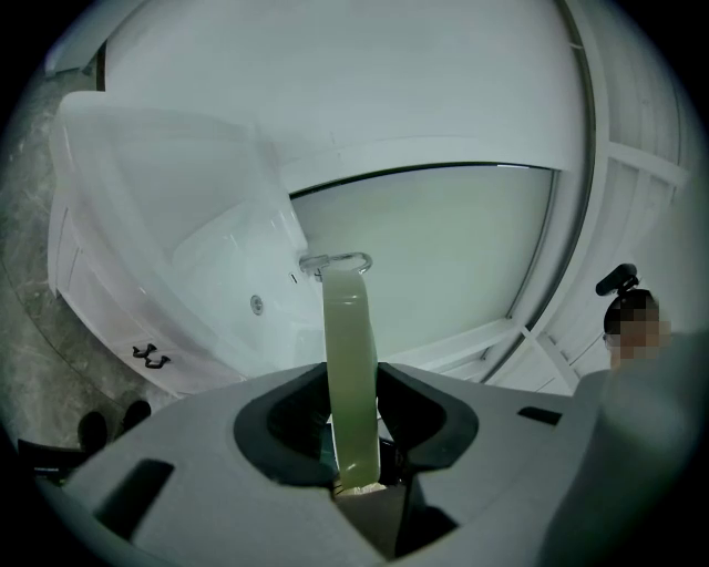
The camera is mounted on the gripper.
When the sink near (x=201, y=267) and the soap dish near (x=349, y=356) are compared by camera distance, the farther is the sink.
Comparing the spot at (x=408, y=179) and the spot at (x=278, y=388), the more distant object is the spot at (x=408, y=179).
The distance between the lens and the spot at (x=325, y=227) is 74 cm.
From the camera's viewpoint, the closer of the spot at (x=461, y=351) and the spot at (x=305, y=232) is the spot at (x=305, y=232).
Measured from the camera, the spot at (x=349, y=317) is 9 cm away.
The depth of the spot at (x=414, y=234) is 83 cm.
